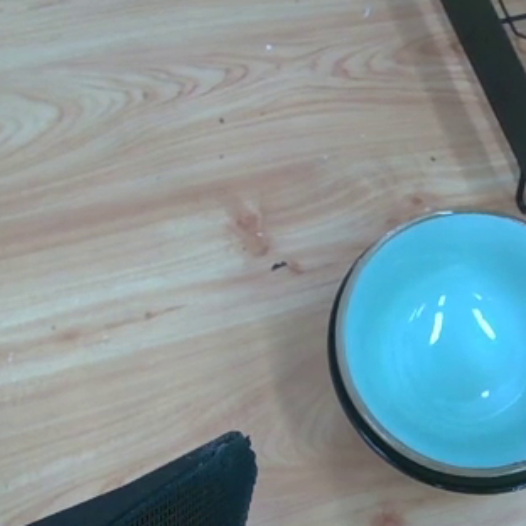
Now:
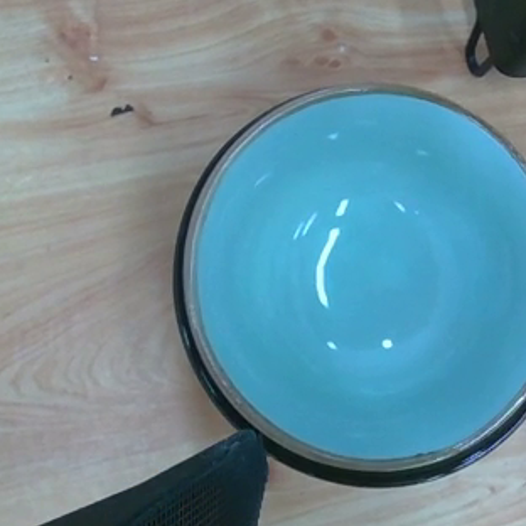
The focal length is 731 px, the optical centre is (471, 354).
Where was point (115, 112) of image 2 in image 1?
[274, 267]
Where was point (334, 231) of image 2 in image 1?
[439, 314]
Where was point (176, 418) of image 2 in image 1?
[323, 482]
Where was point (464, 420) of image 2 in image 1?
out of view
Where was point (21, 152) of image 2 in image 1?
[213, 300]
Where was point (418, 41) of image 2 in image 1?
[481, 197]
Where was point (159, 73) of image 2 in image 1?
[303, 239]
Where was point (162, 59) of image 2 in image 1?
[305, 230]
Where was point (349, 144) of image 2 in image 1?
[440, 253]
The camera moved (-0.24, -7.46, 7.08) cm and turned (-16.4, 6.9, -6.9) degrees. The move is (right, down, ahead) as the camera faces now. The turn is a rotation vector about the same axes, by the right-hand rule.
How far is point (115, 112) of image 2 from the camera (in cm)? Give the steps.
Match in image 1: (274, 267)
Lens distortion: small
With the camera's turn undone = (274, 267) rotated by (16.4, -6.9, 6.9) degrees = (181, -1)
Shift in y = -1 − 112 = -113 px
Pixels from centre = -1 − 354 = -355 px
Depth = (focal length × move down − pixels from centre × move ahead) / shift = (731 × (-7.46) − (-355) × 7.08) / (-113) = (-5453.26 − (-2513.4)) / (-113) = -2939.86 / (-113) = 26.0 cm
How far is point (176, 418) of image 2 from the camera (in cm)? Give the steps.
Match in image 1: (323, 482)
Lens distortion: small
With the camera's turn undone = (323, 482) rotated by (16.4, -6.9, 6.9) degrees = (227, 247)
Shift in y = 247 − 418 = -171 px
Pixels from centre = 247 − 354 = -107 px
Depth = (focal length × move down − pixels from centre × move ahead) / shift = (731 × (-7.46) − (-107) × 7.08) / (-171) = (-5453.26 − (-757.56)) / (-171) = -4695.7 / (-171) = 27.5 cm
